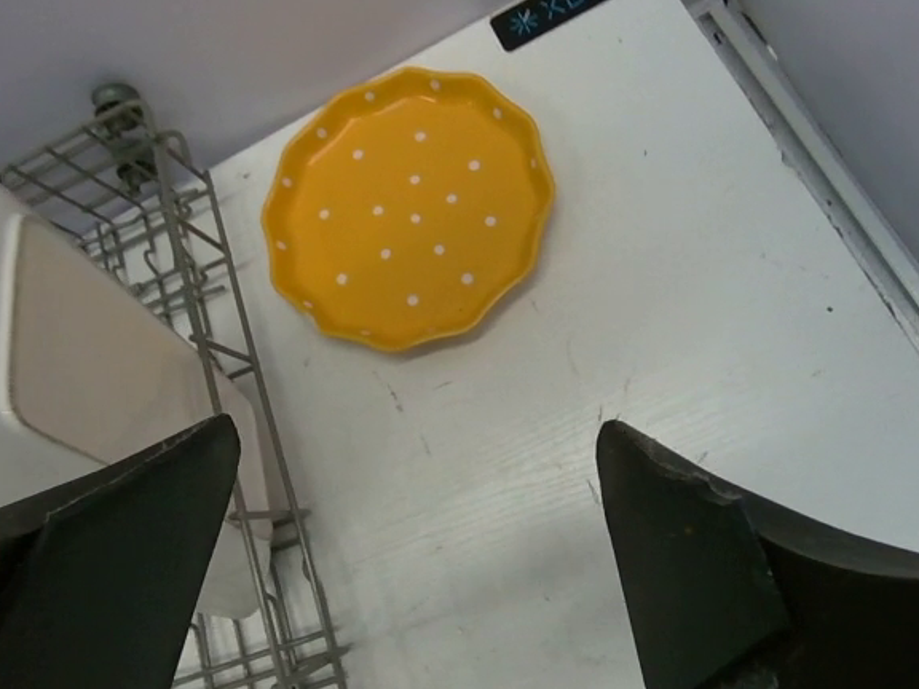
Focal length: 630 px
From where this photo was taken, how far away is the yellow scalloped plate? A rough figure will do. 42 cm, roughly.
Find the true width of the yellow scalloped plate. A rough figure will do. I'd say 19 cm.
